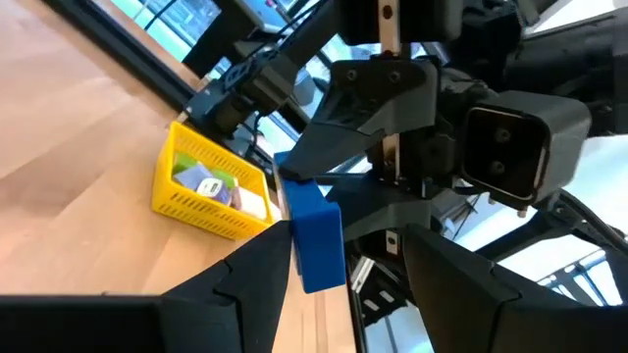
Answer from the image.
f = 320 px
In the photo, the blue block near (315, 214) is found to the left of the gripper.
